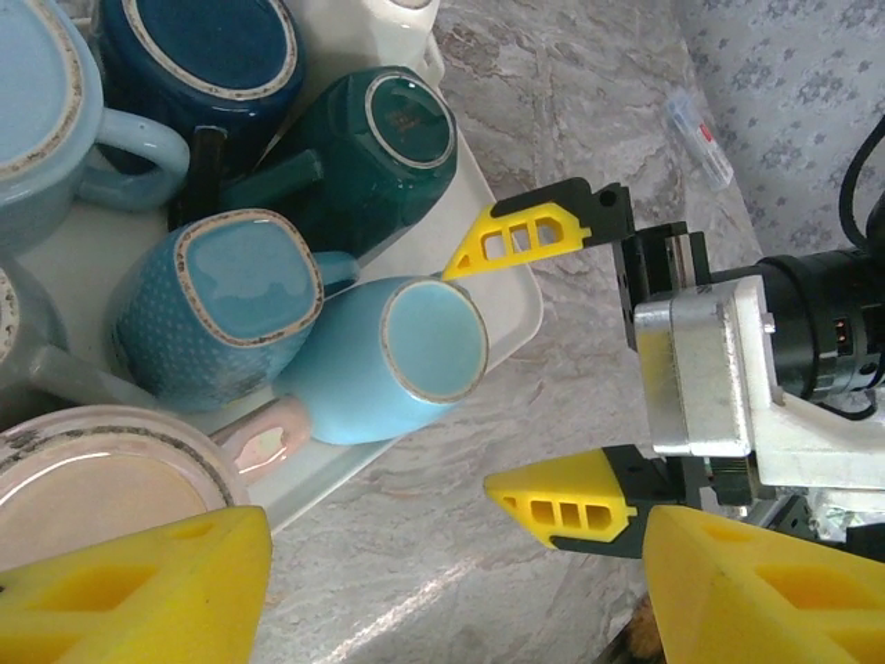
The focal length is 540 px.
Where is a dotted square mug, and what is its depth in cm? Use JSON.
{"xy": [228, 318], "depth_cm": 18.9}
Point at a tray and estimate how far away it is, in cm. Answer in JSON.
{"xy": [515, 284], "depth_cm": 41.9}
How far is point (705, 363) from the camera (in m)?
0.135
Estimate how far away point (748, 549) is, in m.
0.072
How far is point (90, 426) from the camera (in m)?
0.150
